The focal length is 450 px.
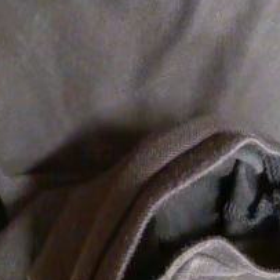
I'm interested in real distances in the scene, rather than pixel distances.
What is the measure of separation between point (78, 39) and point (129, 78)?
0.028m

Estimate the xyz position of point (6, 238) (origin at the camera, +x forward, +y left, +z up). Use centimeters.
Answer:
(17.9, 5.5, -4.0)

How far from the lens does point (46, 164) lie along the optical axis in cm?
19.4

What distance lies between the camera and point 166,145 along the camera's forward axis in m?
0.124

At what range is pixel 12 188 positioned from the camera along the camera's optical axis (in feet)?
0.606

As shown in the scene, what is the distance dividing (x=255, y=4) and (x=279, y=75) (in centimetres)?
3.7

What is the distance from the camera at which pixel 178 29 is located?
0.670 ft

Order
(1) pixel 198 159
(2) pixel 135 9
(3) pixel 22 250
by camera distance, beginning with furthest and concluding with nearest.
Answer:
1. (2) pixel 135 9
2. (3) pixel 22 250
3. (1) pixel 198 159

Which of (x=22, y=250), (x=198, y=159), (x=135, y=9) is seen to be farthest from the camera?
(x=135, y=9)

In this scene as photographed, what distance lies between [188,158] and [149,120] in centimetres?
8.6

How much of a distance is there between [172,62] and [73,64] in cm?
4.5

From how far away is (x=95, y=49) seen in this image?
199 millimetres

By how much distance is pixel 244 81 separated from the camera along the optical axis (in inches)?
8.53

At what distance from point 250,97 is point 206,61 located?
2.9 centimetres

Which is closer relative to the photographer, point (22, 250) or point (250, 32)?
point (22, 250)

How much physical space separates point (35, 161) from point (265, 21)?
126 mm

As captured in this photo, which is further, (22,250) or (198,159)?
(22,250)

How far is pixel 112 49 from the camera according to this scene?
0.658 ft

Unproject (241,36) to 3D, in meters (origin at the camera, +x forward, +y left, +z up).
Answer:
(0.212, -0.047, 0.048)

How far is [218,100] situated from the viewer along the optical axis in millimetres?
212

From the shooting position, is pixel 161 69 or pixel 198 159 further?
pixel 161 69

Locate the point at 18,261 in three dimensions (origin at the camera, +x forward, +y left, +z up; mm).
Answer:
(177, 49, -49)

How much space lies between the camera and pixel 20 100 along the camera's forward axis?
0.614 ft
